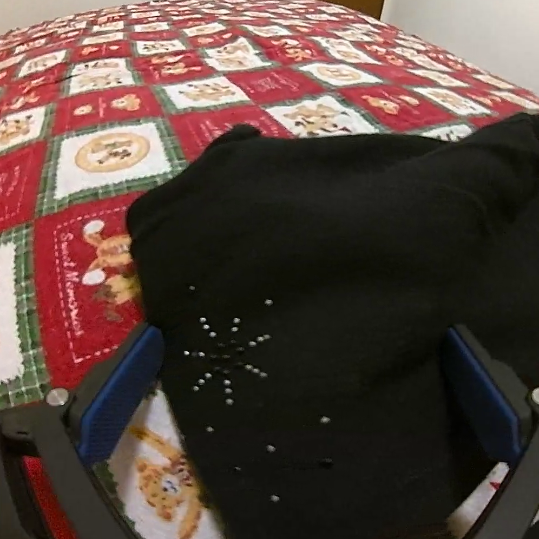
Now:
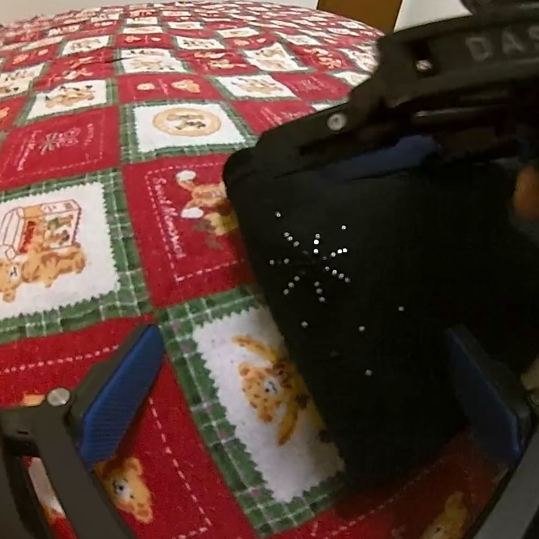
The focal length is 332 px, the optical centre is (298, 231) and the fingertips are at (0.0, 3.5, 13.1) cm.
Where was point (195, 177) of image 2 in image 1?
[103, 228]
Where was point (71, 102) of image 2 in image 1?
[8, 139]
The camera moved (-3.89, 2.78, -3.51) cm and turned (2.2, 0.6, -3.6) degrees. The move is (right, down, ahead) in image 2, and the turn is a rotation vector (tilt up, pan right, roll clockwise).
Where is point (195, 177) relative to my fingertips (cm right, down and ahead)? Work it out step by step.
In image 1: (103, 228)
Lens distortion: too large to triangulate
Estimated depth ≈ 17.6 cm
Right of the camera ≈ -5.7 cm
Down from the camera ≈ -3.0 cm
Offset = (right, down, depth) − fingertips = (-5.7, -3.0, 17.6) − (0.0, 3.5, 13.1) = (-5.7, -6.5, 4.5) cm
If I closed now, would that point be between the fingertips? no
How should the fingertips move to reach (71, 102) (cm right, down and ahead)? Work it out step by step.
In image 1: (8, 139)
Lens distortion: too large to triangulate
Estimated depth ≈ 22.1 cm
Right of the camera ≈ -19.6 cm
Down from the camera ≈ -11.2 cm
Offset = (right, down, depth) − fingertips = (-19.6, -11.2, 22.1) − (0.0, 3.5, 13.1) = (-19.6, -14.7, 9.0) cm
If I closed now, would that point be between the fingertips? no
